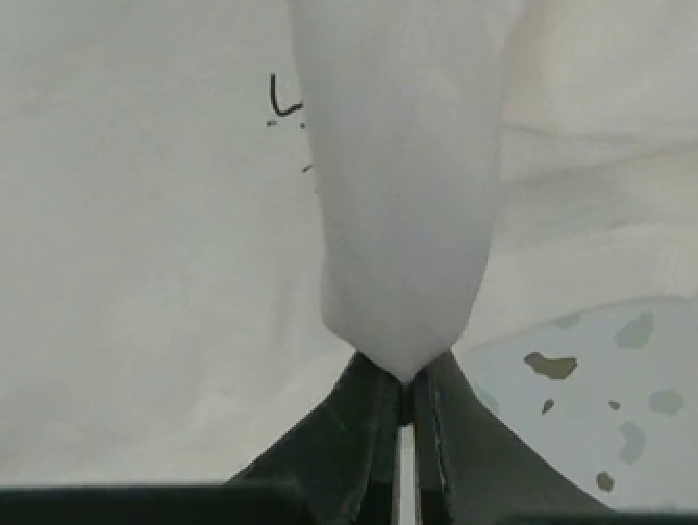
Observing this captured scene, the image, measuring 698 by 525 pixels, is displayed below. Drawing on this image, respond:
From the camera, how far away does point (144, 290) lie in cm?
25.9

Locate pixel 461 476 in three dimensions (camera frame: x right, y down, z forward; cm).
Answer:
(1.2, 2.2, 8.3)

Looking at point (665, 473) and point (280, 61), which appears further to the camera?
point (665, 473)

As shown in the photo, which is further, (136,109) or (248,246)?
(248,246)

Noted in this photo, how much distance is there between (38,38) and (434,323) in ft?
0.48

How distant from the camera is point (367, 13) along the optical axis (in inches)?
6.92

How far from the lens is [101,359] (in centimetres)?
26.8

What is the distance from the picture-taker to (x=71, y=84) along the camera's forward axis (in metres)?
0.23

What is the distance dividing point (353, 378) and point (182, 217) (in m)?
0.14

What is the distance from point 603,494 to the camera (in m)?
0.31

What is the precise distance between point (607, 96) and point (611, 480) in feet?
0.52

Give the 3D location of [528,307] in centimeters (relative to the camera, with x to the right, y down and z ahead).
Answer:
(6.0, 1.5, 27.2)

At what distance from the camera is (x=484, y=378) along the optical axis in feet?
0.93

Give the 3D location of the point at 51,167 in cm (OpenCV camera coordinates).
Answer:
(-8.4, -2.7, 24.0)

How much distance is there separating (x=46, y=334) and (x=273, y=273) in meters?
0.07

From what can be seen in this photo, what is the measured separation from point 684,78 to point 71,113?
0.565 ft

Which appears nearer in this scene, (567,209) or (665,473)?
(567,209)

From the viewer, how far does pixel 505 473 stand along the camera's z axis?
8.4cm

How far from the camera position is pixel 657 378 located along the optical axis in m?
0.29

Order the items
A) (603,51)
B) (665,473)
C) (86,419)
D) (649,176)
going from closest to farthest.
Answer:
(603,51) < (649,176) < (86,419) < (665,473)

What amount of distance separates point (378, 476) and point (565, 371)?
21.4cm

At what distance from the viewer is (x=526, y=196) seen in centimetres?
25.5

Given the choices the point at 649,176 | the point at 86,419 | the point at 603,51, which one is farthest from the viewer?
the point at 86,419
